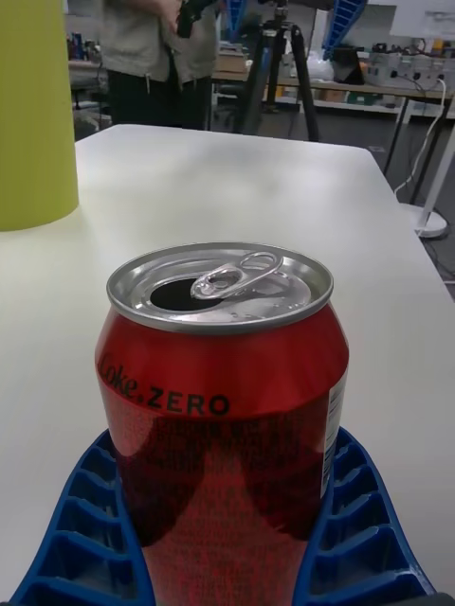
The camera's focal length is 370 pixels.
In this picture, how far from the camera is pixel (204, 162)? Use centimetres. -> 68.5
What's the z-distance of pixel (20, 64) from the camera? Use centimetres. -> 34.1
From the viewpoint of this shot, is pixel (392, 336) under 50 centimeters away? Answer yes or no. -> yes
